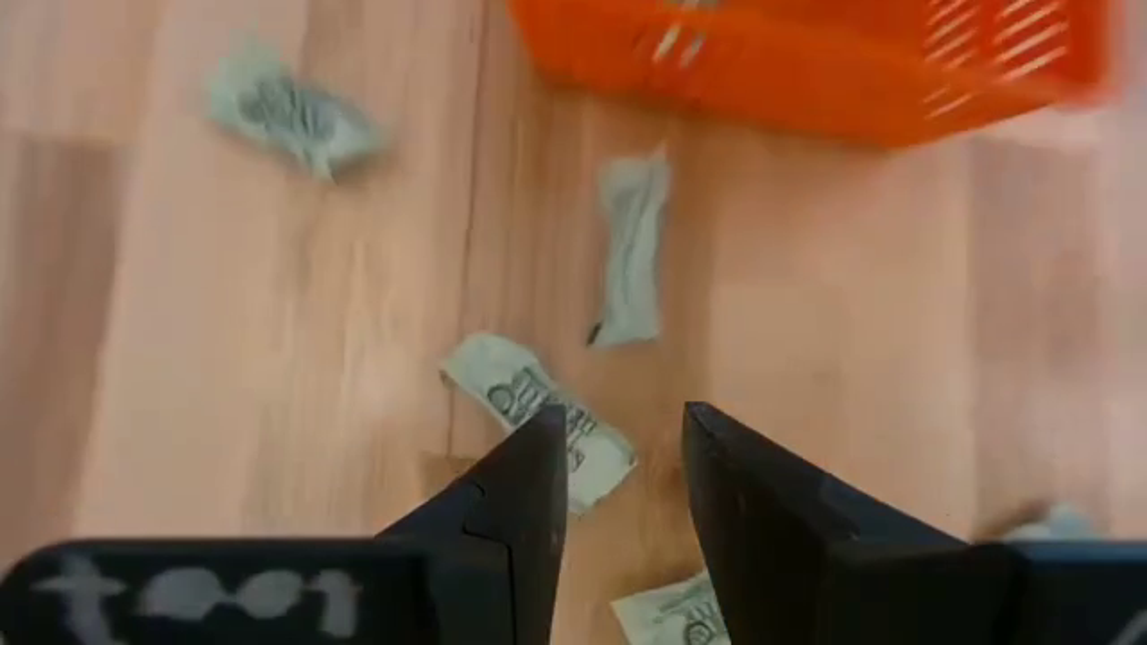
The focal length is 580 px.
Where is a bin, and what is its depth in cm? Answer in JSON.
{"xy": [805, 52], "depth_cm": 13.2}
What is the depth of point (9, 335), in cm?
15.9
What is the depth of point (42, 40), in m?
0.17
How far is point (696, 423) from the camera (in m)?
0.10
